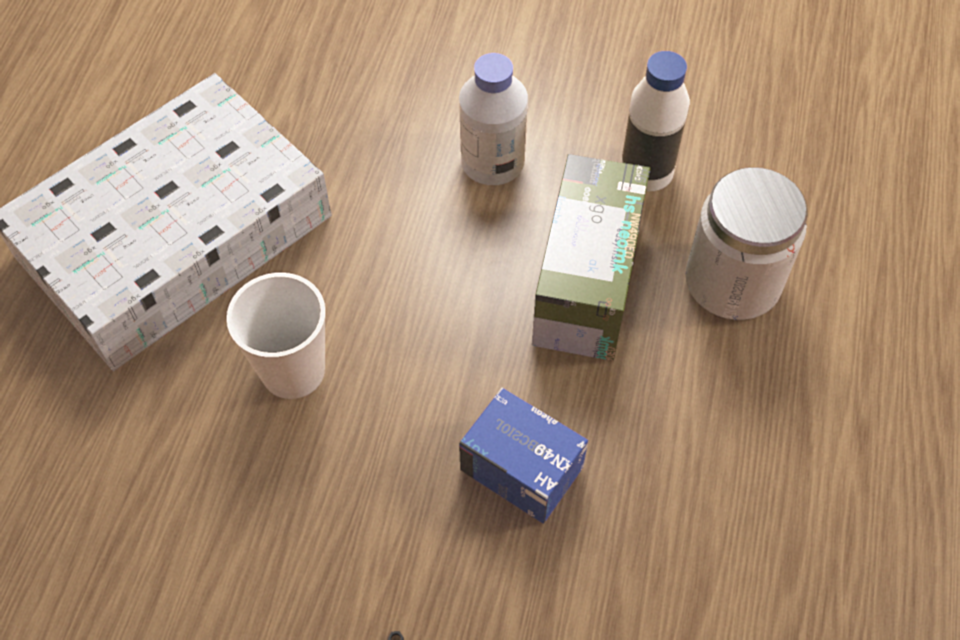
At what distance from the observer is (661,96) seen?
88.5 centimetres

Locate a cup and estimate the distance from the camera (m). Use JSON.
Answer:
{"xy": [281, 327], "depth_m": 0.877}

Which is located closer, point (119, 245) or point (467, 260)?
point (119, 245)

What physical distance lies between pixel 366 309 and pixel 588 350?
179mm

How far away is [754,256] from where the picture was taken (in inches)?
32.84

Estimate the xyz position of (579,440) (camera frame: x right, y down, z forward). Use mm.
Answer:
(69, 84, 804)

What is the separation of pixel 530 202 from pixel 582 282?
152 millimetres

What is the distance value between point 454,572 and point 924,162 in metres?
0.538

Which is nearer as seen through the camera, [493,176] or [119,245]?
[119,245]

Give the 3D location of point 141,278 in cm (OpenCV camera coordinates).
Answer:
(-25.3, -3.1, 86.3)

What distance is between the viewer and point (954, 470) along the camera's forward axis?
843 millimetres

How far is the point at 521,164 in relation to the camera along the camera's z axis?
97.8 centimetres

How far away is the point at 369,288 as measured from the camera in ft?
3.039

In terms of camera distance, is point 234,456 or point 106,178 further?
point 106,178

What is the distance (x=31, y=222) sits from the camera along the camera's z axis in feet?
2.919

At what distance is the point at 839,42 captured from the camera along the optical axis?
41.76 inches

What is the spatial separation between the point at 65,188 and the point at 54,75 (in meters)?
0.191

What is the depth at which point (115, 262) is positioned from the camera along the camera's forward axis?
870 millimetres
